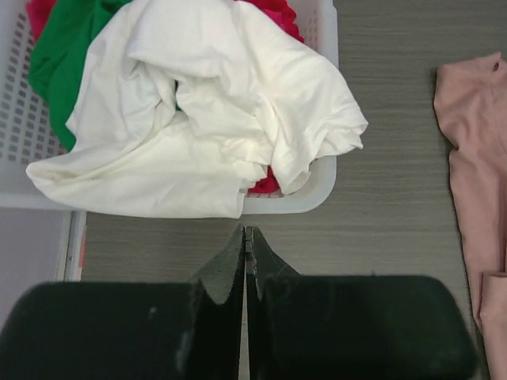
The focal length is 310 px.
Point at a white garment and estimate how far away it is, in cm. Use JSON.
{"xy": [263, 102], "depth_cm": 26.6}
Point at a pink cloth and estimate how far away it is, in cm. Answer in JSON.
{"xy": [470, 96], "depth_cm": 36.7}
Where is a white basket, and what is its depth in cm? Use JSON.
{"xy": [28, 140], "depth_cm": 34.0}
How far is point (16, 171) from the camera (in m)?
0.32
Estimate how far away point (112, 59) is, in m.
0.27
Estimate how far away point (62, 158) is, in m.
0.28
